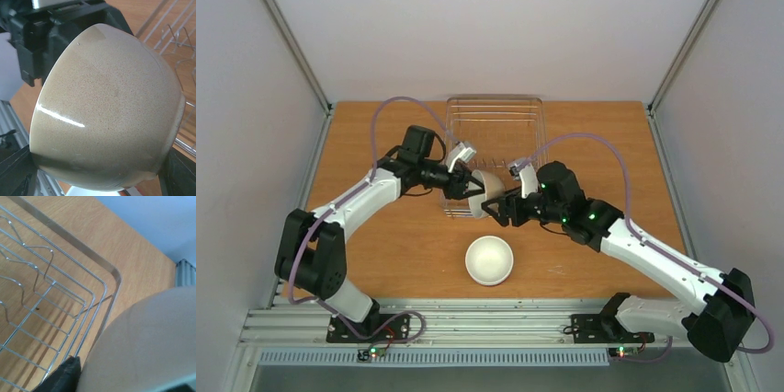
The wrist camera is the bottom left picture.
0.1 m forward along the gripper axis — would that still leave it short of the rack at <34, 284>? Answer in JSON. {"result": true}
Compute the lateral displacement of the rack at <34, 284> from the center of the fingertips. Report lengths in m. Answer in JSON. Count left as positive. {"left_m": 0.136}
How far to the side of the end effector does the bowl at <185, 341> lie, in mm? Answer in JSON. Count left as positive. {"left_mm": -23}
